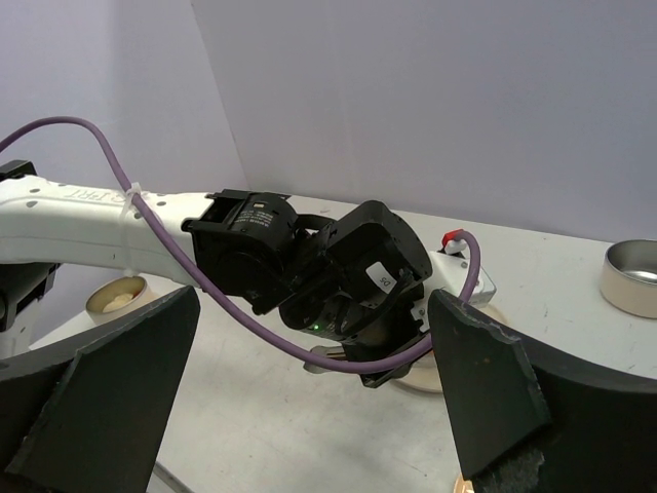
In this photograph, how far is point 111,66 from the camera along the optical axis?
85.1cm

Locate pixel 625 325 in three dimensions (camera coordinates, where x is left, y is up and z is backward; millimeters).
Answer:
(-421, -103, -564)

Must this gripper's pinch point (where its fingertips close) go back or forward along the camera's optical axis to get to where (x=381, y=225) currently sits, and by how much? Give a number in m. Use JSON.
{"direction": "forward", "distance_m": 0.125}

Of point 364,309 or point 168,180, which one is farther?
point 168,180

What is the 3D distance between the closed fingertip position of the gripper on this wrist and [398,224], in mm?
163

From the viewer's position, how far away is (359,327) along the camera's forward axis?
1.031 feet

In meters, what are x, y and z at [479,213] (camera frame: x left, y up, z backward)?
(-0.322, 0.084, -0.855)

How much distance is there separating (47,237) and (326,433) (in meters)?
0.38

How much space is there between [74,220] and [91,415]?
26.2 cm

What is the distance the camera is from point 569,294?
2.078 ft

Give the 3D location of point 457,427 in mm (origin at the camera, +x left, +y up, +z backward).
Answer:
(-38, -51, -117)

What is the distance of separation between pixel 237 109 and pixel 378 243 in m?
0.93

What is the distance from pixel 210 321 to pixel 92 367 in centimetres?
68.8

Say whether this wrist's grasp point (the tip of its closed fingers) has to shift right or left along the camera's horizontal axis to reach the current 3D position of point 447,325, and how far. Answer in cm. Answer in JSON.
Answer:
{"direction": "right", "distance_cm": 4.4}

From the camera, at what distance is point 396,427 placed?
499mm

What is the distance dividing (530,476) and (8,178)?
408 millimetres

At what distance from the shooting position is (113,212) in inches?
11.67

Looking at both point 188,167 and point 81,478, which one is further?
point 188,167

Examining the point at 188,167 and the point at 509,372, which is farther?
the point at 188,167

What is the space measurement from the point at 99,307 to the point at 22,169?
0.50m

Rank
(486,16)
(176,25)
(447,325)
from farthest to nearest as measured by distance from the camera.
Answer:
(176,25) > (486,16) > (447,325)

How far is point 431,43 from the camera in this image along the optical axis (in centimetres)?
72.8

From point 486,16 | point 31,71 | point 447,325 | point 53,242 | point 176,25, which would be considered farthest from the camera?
point 176,25

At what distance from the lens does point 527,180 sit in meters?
0.76

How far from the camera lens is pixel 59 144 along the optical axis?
801 millimetres

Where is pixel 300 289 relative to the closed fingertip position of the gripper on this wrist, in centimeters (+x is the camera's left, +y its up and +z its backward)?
(1.5, -1.1, -15.1)

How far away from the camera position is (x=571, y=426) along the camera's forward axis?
2.47 inches
